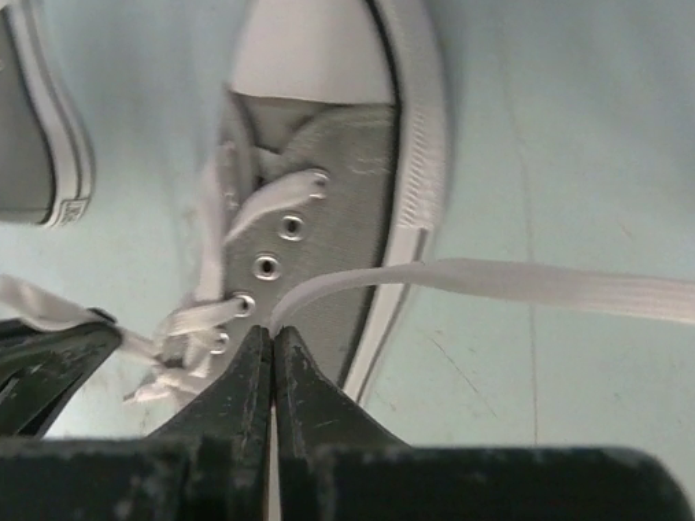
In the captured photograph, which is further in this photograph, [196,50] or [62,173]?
[62,173]

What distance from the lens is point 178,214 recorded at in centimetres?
30.1

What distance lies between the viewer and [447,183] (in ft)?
0.707

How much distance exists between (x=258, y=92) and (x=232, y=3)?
0.297ft

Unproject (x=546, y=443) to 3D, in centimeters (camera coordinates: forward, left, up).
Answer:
(20.2, -6.4, -6.0)

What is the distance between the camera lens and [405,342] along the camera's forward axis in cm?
22.9

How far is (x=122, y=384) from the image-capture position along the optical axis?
0.342m

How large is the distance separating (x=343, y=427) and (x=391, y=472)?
52 mm

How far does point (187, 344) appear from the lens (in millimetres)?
201

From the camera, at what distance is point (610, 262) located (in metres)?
0.188

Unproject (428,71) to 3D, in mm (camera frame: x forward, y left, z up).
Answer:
(197, -25, 61)

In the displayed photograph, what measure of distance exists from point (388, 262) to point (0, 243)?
35.7cm

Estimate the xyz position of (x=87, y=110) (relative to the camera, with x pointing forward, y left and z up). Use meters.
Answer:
(0.345, 0.159, 0.092)

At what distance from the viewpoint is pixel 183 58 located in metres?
0.291

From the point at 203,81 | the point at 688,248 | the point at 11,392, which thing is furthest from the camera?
the point at 203,81

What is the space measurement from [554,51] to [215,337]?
0.143 metres

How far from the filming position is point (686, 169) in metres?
0.175

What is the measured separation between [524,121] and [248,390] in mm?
141

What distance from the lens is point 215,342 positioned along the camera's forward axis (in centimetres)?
20.2

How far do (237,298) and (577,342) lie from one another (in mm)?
110

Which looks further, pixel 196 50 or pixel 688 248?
pixel 196 50

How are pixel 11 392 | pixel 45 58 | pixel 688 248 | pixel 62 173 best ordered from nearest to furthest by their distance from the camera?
pixel 688 248, pixel 11 392, pixel 62 173, pixel 45 58
